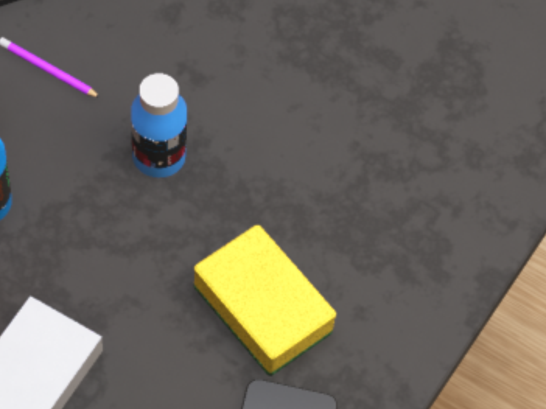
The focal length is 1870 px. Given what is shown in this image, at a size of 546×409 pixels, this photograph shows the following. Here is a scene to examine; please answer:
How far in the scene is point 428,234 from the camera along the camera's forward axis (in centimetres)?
151.1

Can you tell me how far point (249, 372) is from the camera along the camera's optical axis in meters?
1.442

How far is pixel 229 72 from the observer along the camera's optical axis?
1.576 m

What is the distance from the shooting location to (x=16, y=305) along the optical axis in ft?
4.788

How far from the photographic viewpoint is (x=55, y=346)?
1.415m

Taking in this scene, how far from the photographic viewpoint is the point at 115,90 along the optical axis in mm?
1561

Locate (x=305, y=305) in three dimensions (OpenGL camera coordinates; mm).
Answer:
(25, -78, -1434)

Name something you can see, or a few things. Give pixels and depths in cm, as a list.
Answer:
- bottle (159, 126): 146.0 cm
- box (27, 377): 140.1 cm
- sponge (263, 300): 143.4 cm

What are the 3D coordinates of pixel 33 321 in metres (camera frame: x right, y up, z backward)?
(-0.184, -0.089, -1.424)

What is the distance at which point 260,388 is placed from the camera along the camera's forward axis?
1.428 meters

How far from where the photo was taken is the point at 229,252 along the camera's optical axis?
57.19 inches
